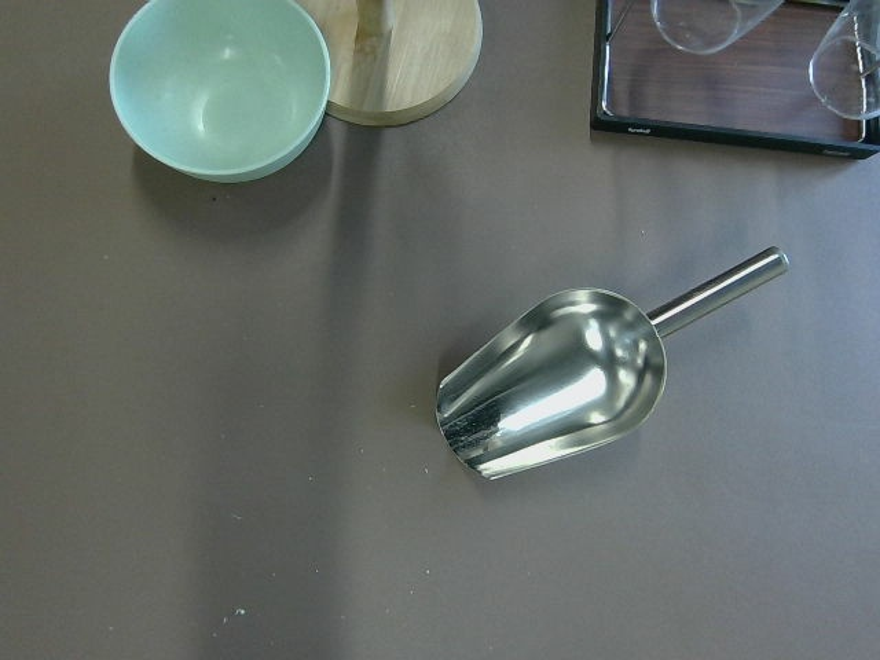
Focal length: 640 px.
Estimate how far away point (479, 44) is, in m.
0.464
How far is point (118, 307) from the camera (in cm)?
42.4
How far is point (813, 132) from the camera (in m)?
0.472
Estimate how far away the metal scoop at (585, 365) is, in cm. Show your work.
Real span ~ 24.1 cm
Endpoints: (444, 436), (786, 265)
Apparent span = sqrt((786 - 444)**2 + (436 - 265)**2) = 382 px
Depth = focal length * real span / apparent span = 640 * 24.1 / 382 = 40.4 cm
